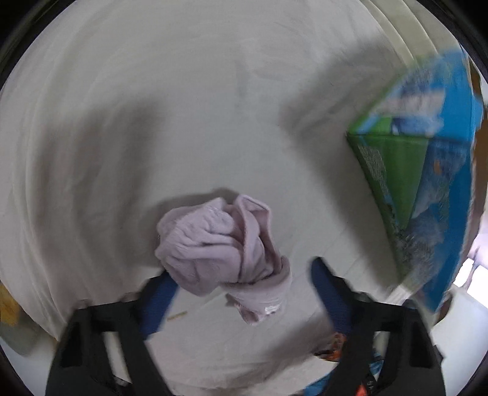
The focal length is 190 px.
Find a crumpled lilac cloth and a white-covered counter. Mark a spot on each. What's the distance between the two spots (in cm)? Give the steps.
Crumpled lilac cloth: at (219, 249), depth ≈ 8.9 cm
White-covered counter: at (152, 121), depth ≈ 9.3 cm
Difference across the image ≈ 8.3 cm
Depth difference = 9.3 - 8.9 = 0.4 cm
Straight-line distance = √(difference across the image² + depth difference²) = √(8.3² + 0.4²) = 8.3 cm
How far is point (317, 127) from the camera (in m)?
0.121
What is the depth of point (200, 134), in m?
0.103
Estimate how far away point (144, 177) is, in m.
0.101
